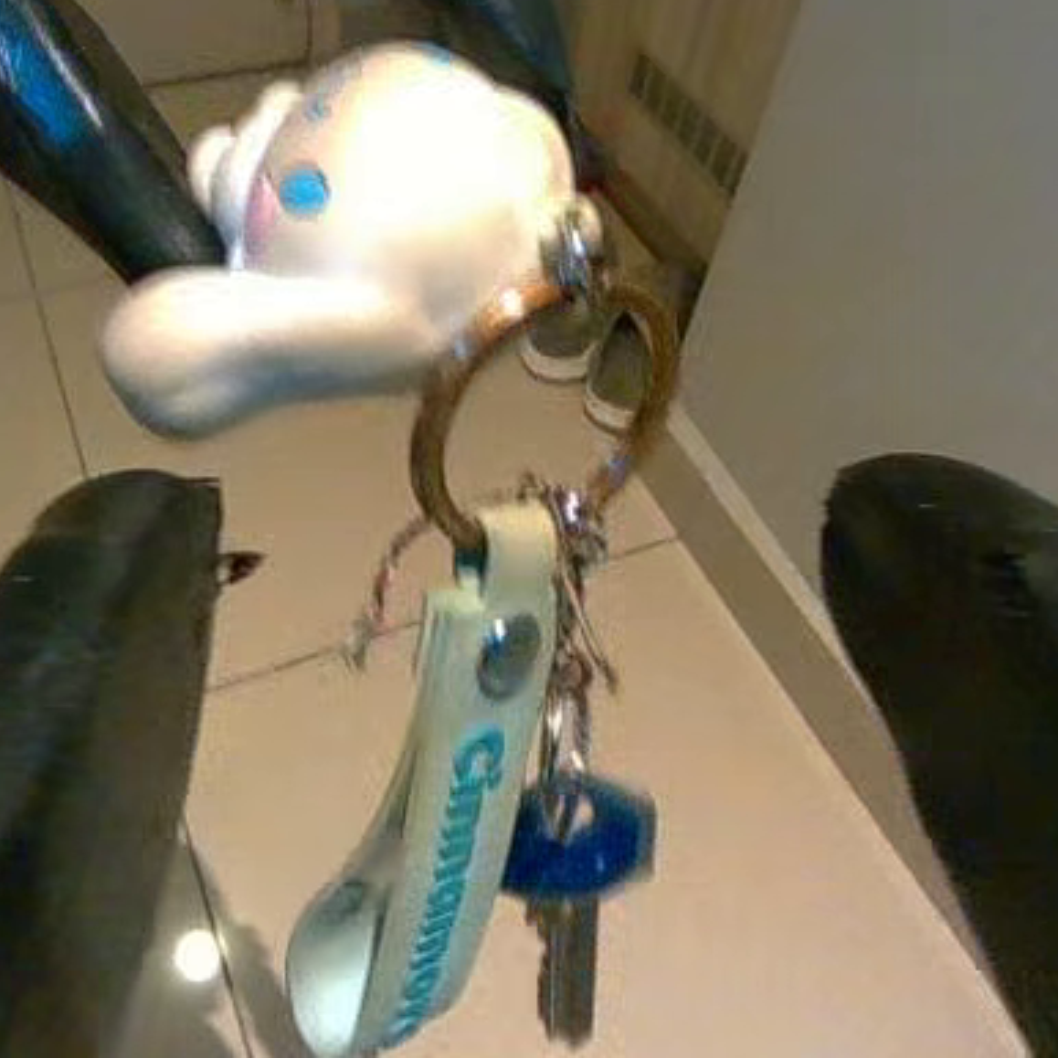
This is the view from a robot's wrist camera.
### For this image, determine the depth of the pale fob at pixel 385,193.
10 cm.

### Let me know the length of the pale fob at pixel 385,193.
5 cm.

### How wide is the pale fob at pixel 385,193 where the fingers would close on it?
3 cm.

